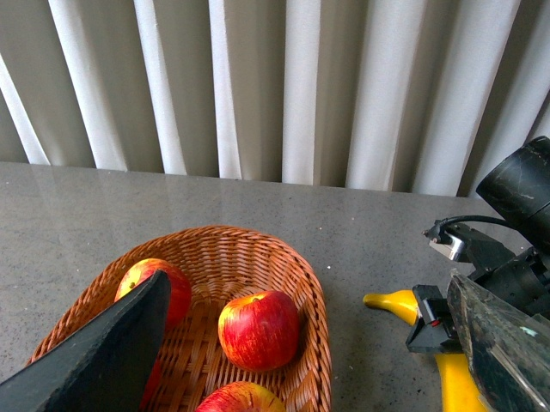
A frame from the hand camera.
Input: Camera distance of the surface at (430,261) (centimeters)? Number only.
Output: 49.5
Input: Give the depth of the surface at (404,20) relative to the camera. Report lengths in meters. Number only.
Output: 0.504
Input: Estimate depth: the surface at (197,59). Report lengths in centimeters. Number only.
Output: 61.2
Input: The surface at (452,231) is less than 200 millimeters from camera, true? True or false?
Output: false
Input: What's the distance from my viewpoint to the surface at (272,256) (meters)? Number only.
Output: 0.404
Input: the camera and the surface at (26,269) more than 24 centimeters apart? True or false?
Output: true
